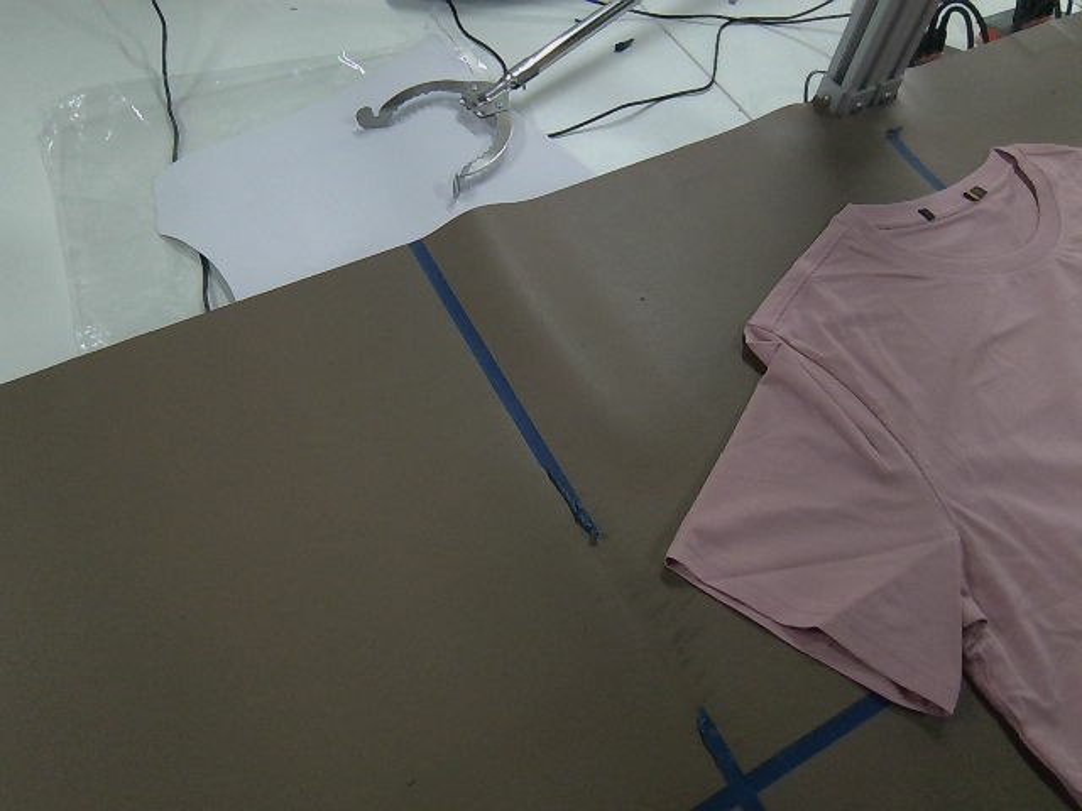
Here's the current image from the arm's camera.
| the sleeve real width | 155mm |
| the cloth distance from lens | 475mm |
| depth of the blue tape at pixel [423, 254] | 553mm |
